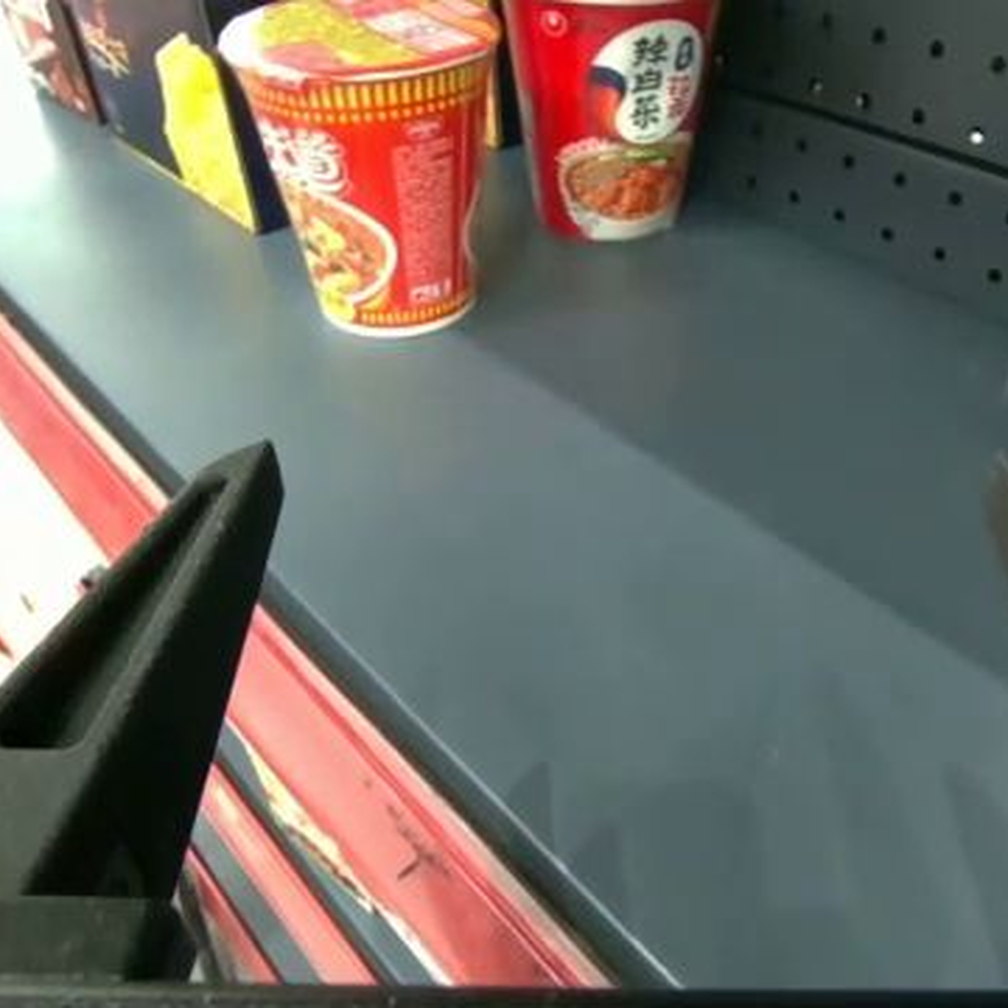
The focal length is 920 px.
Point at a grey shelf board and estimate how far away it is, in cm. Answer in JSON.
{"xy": [637, 564], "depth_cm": 26.7}
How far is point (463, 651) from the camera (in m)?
0.246
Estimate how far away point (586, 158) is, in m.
0.382
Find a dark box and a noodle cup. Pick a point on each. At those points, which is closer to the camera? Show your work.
Dark box: pixel (169, 93), depth ≈ 41.6 cm
Noodle cup: pixel (611, 54), depth ≈ 35.5 cm
Compare the depths: 35.5 < 41.6
Closer: noodle cup
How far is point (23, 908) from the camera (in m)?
0.062
